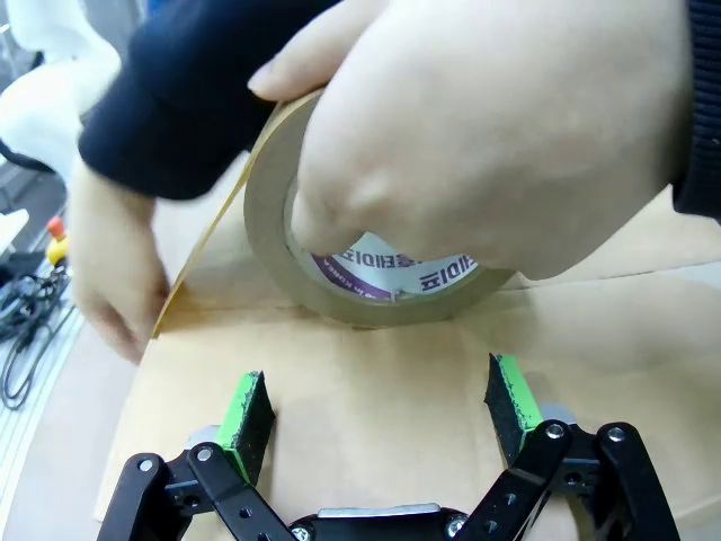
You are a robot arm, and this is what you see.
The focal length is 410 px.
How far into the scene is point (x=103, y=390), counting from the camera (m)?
approximately 0.307 m

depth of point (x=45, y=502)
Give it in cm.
approximately 22.6 cm

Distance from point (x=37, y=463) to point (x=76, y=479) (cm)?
approximately 5.7 cm

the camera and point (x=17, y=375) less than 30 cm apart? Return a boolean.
false

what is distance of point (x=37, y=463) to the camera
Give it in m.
approximately 0.252 m

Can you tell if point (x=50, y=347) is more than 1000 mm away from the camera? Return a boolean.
false

